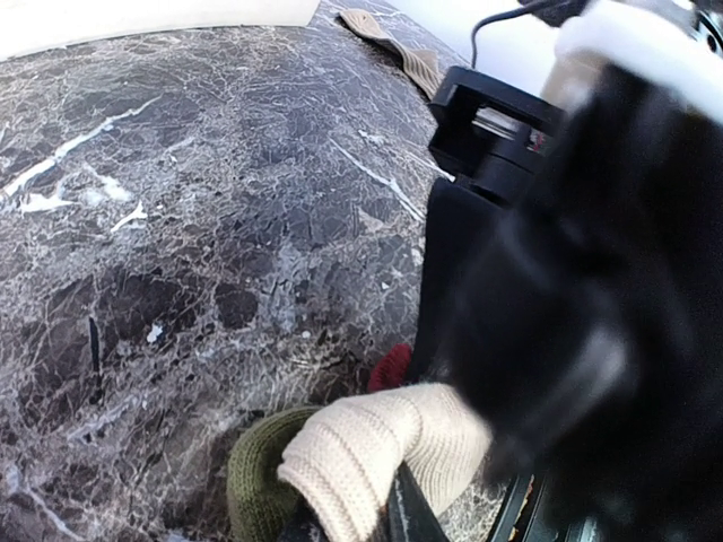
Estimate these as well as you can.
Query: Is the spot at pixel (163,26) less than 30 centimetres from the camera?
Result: yes
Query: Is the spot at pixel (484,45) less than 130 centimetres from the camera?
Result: yes
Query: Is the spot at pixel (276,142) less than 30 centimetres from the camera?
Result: yes
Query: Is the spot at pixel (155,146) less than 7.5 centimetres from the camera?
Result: no
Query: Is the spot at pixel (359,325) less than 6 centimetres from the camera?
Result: no
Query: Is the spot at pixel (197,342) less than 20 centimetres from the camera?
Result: yes
